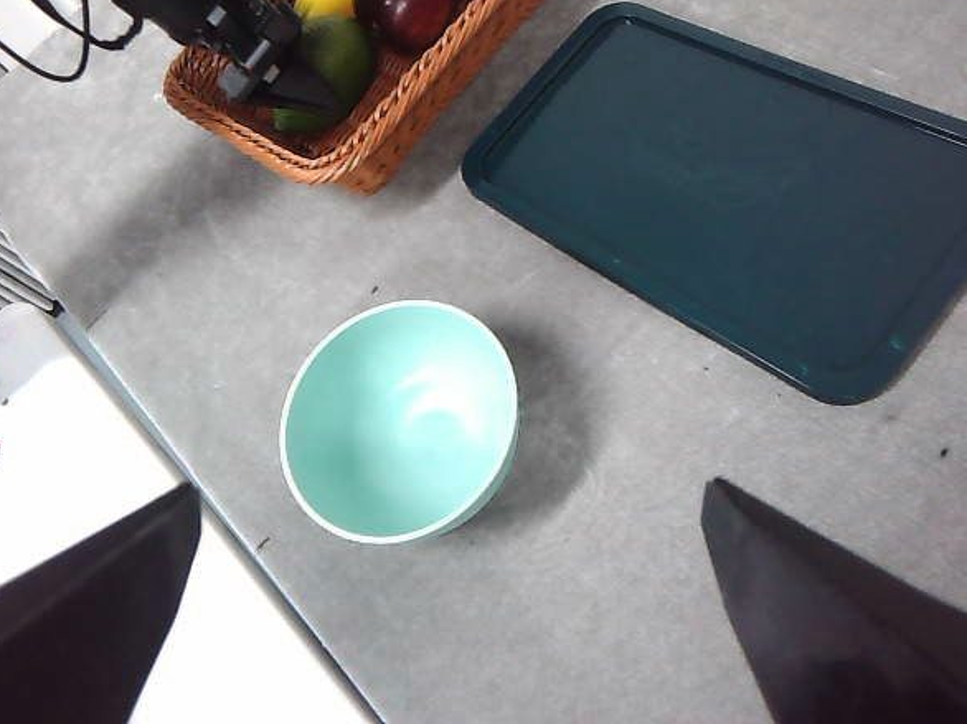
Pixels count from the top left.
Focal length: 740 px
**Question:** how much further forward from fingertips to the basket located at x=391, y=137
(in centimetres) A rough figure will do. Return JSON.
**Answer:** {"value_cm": 36}

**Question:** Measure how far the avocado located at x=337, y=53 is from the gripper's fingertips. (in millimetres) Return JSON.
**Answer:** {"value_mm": 400}

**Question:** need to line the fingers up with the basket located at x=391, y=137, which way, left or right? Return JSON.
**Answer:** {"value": "left"}

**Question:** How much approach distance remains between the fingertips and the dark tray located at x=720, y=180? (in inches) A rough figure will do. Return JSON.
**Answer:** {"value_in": 12}

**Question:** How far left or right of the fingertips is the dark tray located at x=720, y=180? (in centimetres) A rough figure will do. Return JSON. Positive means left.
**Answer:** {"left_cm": -14}

